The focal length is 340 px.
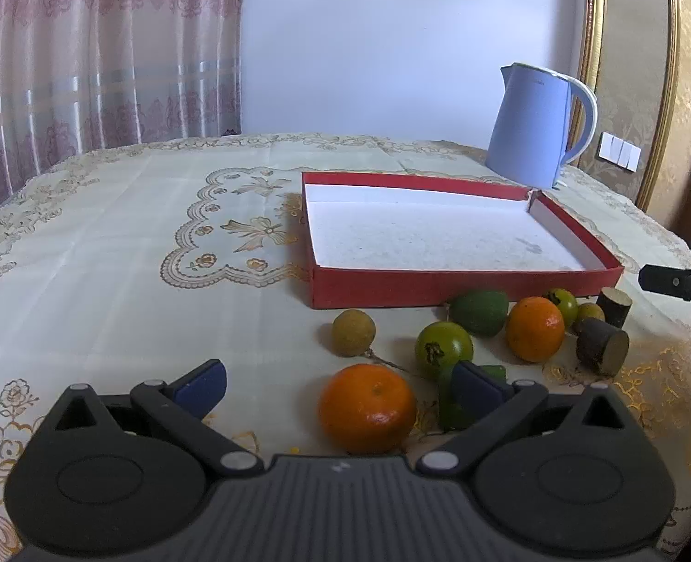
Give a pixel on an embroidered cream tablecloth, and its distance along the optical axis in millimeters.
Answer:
(119, 263), 255 millimeters

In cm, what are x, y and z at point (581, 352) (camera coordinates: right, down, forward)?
(16.9, 5.1, 20.0)

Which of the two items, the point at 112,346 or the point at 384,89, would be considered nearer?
the point at 112,346

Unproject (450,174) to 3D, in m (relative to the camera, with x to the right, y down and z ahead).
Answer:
(0.174, -0.176, 0.532)

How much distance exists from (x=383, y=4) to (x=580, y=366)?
1.234 meters

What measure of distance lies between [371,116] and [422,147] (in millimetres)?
602

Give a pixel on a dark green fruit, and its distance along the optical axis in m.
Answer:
(481, 310), 0.218 m

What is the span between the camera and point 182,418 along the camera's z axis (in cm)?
7.3

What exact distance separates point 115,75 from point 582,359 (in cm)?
112.7

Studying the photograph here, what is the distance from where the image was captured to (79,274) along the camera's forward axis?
0.773 ft

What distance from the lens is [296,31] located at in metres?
1.016

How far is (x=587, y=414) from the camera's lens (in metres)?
0.067

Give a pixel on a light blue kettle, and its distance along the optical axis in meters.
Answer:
(534, 124), 0.508 meters

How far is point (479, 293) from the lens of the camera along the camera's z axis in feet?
0.746

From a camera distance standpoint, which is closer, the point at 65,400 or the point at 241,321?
the point at 65,400

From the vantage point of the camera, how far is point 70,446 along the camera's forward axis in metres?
0.050

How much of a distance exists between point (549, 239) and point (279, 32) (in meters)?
1.206

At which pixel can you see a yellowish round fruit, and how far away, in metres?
[354, 333], 0.192 metres

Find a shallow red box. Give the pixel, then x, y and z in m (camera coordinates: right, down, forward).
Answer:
(460, 289), at (0.082, 0.006, 0.236)

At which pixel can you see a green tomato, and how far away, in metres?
[443, 349], 0.178 metres

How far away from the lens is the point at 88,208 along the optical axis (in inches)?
13.36

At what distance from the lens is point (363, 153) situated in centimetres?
56.9
